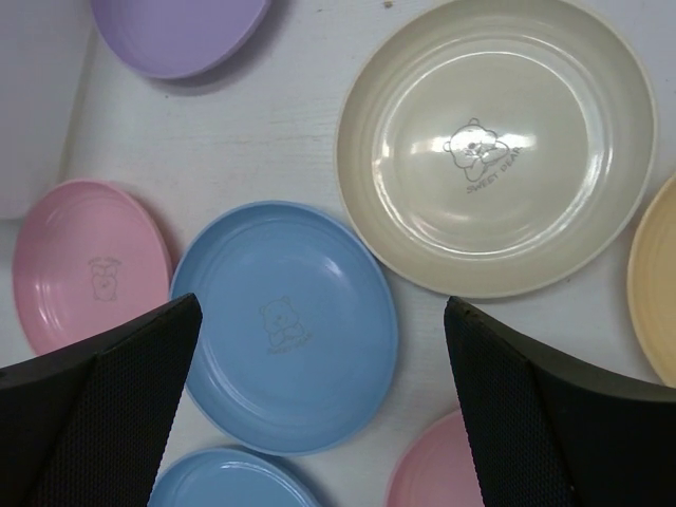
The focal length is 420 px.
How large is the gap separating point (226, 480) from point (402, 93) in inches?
13.91

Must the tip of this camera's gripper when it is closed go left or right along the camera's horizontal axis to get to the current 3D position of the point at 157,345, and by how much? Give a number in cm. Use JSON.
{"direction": "left", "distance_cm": 4.4}

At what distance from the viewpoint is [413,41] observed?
300mm

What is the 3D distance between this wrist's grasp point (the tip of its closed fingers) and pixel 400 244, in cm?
16.7

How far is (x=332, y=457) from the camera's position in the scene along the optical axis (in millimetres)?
336

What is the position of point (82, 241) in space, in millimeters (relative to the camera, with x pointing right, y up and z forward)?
(-255, 19, 409)

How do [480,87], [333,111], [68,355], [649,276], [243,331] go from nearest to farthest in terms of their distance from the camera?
[68,355]
[649,276]
[480,87]
[333,111]
[243,331]

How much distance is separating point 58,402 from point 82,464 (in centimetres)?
1.7

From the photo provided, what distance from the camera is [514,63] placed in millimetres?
279

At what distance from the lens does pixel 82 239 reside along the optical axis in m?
0.409

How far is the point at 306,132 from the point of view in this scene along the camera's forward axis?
1.090ft

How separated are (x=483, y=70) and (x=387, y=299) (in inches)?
6.85

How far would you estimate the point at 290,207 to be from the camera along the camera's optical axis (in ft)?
1.025

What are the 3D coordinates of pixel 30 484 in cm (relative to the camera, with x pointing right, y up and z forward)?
(-5.3, -3.9, 7.1)

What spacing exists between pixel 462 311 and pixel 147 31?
15.48 inches

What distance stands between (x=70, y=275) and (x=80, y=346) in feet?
1.266

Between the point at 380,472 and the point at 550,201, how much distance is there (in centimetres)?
23.8

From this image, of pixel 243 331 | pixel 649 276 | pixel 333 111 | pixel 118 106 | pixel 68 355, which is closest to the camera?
pixel 68 355

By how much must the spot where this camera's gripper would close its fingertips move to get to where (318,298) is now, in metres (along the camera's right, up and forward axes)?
(-0.010, -0.014, 0.182)

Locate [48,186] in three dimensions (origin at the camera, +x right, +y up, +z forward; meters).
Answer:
(-0.294, 0.074, 0.414)

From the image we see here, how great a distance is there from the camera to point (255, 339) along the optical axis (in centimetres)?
35.1

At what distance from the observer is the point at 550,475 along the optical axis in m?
0.075

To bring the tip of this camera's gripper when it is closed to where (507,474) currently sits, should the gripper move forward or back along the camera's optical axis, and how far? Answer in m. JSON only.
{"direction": "back", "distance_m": 0.056}

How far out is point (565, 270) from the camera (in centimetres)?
25.6

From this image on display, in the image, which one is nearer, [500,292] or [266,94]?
[500,292]

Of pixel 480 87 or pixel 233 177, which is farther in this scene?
pixel 233 177

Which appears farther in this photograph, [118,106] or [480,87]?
[118,106]
